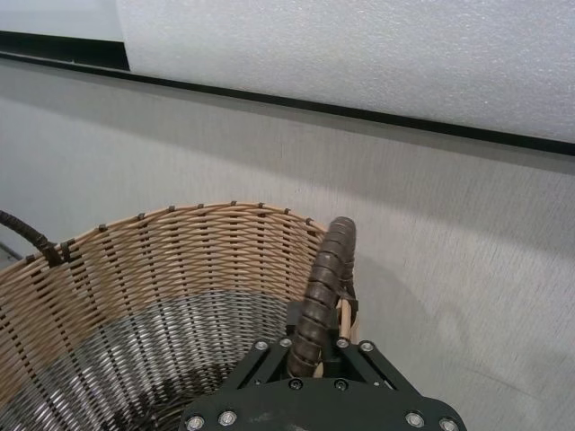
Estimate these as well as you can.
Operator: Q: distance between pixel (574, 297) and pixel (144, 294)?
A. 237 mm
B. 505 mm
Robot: B
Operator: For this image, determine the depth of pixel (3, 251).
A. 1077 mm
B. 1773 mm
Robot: B
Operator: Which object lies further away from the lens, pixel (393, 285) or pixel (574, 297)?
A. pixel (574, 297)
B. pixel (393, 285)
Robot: B
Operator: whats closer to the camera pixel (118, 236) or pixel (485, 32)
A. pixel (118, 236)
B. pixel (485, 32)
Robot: B
